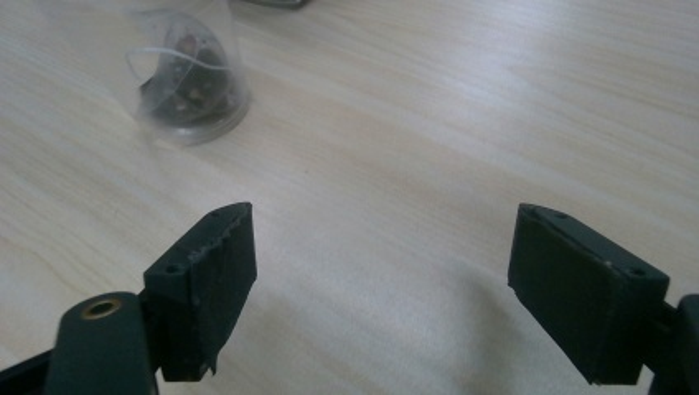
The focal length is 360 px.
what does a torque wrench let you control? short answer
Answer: How tightly a fastener is turned
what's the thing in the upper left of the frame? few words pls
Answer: Clear plastic cup with dark contents
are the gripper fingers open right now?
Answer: Yes, there's a wide gap between the two fingers.
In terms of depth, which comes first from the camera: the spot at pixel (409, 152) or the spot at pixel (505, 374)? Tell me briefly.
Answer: The spot at pixel (505, 374).
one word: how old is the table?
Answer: Unknown
